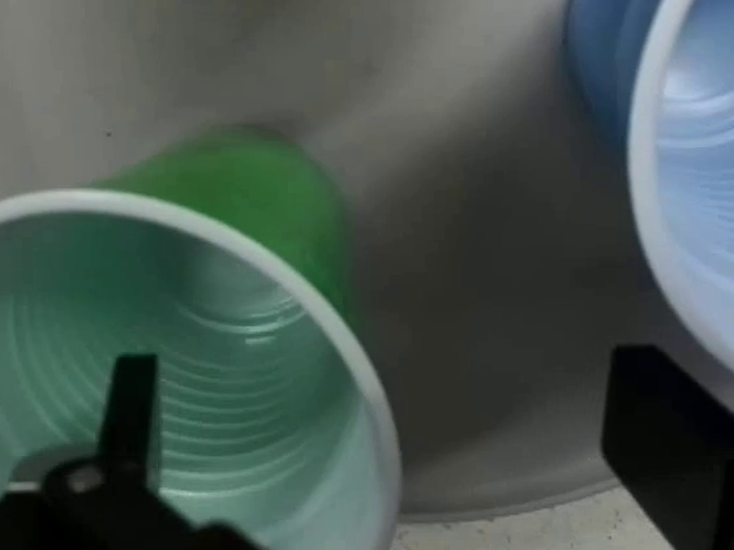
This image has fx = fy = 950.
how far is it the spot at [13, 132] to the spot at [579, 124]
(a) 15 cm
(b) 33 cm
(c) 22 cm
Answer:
(a)
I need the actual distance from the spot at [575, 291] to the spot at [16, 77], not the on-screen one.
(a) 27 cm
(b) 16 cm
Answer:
(b)
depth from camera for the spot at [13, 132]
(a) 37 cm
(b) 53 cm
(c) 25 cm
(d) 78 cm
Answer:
(c)
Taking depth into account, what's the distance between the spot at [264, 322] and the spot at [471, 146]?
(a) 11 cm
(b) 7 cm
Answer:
(b)
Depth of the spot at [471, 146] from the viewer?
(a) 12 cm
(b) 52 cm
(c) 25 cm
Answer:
(c)
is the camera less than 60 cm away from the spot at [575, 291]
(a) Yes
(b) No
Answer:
(a)
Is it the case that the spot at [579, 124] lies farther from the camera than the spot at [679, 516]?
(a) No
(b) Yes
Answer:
(b)
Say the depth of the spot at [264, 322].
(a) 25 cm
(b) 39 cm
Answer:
(a)
